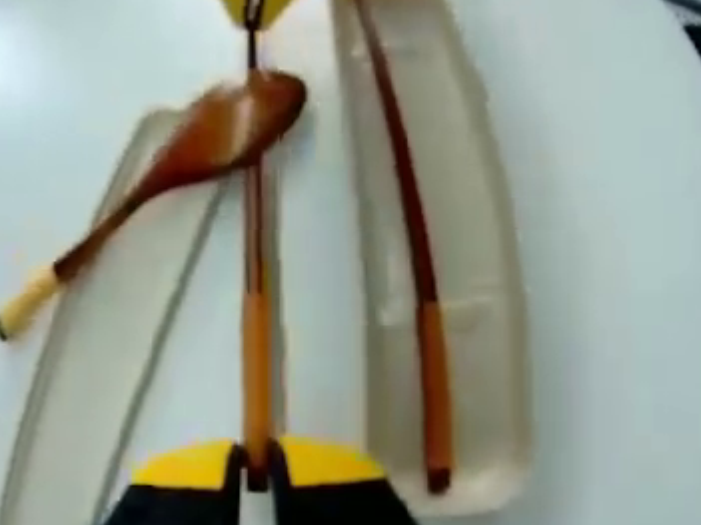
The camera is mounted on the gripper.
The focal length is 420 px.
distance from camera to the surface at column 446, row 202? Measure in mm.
Roughly 151 millimeters from the viewpoint.
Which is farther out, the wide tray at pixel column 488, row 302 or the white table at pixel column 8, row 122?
The white table, it's more distant.
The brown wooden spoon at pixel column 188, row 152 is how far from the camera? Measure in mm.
Looks like 147 millimeters.
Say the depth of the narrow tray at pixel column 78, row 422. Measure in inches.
Close to 5.5 inches.
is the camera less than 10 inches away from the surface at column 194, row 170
Yes.
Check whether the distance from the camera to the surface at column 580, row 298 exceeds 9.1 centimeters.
Yes.
